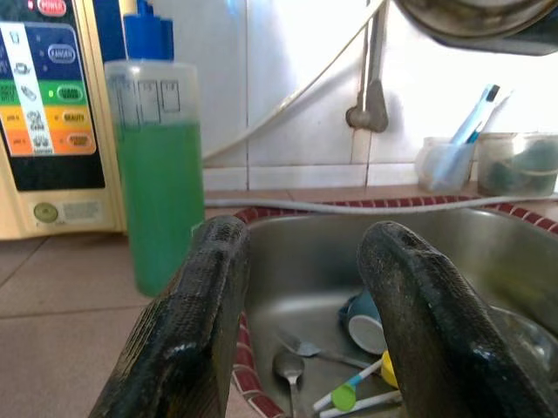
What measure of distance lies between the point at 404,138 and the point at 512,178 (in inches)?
6.22

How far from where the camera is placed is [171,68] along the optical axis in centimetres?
22.9

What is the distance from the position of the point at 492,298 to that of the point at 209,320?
547 mm

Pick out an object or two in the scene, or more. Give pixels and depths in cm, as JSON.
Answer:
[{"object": "blue cup", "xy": [366, 318], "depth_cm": 40.5}]

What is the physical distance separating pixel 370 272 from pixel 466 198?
0.487 metres

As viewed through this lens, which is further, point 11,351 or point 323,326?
point 323,326

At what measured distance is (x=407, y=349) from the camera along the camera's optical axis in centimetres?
7.6

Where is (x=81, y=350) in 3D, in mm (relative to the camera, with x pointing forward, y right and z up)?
(217, -124, -90)

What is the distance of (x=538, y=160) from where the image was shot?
0.475 meters

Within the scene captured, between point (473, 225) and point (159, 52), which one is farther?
point (473, 225)

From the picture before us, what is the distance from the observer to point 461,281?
0.070m

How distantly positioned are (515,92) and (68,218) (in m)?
0.644

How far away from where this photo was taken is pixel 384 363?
34.7 centimetres

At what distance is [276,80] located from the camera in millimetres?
476

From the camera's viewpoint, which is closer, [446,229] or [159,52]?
[159,52]

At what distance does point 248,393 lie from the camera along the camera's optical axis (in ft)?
0.628

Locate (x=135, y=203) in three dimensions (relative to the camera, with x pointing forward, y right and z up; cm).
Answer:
(24.6, -10.2, 0.2)

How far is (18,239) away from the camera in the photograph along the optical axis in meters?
0.348
